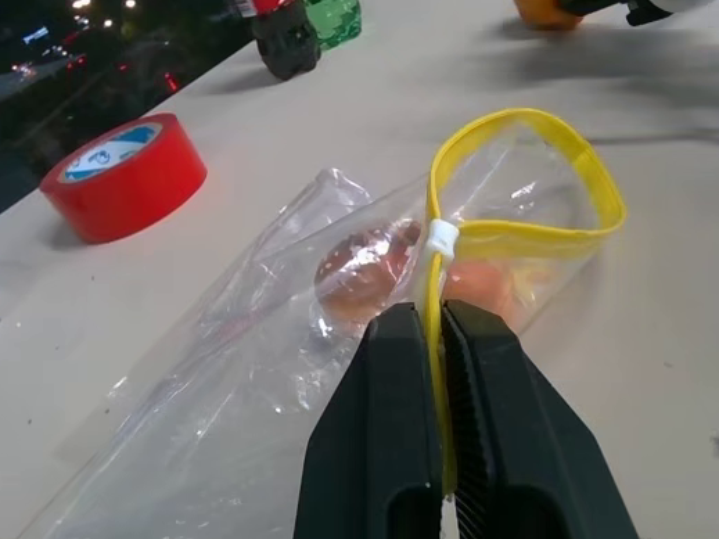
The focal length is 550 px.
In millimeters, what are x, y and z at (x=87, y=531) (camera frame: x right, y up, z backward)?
(-93, -90, -187)

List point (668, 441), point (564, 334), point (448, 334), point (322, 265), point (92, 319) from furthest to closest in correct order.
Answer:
point (92, 319)
point (322, 265)
point (564, 334)
point (668, 441)
point (448, 334)

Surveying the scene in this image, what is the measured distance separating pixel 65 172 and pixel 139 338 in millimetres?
199

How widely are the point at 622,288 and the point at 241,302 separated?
0.16m

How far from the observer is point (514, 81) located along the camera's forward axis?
13.79 inches

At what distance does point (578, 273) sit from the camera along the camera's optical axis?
0.639 feet

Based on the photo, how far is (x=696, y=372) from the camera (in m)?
0.15

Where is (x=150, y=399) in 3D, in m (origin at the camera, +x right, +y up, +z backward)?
(-0.087, -0.055, -0.230)

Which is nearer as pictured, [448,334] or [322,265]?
[448,334]

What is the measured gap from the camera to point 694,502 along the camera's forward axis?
4.94 inches

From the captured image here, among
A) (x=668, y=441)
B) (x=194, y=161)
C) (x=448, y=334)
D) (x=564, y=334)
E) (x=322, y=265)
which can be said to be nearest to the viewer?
(x=448, y=334)

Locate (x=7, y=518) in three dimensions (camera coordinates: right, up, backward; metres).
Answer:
(-0.134, -0.095, -0.209)

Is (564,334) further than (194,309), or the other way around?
(194,309)

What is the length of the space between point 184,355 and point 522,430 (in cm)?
20.8

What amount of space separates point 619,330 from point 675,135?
0.404 feet

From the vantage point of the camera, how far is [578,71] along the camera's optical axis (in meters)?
0.33

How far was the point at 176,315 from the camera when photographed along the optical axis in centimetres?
27.6

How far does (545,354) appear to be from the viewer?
174mm

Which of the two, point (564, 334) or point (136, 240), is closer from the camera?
point (564, 334)

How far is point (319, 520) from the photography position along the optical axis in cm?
5.8

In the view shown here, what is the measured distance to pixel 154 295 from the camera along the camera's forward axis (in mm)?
304

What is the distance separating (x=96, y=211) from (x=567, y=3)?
34.5cm
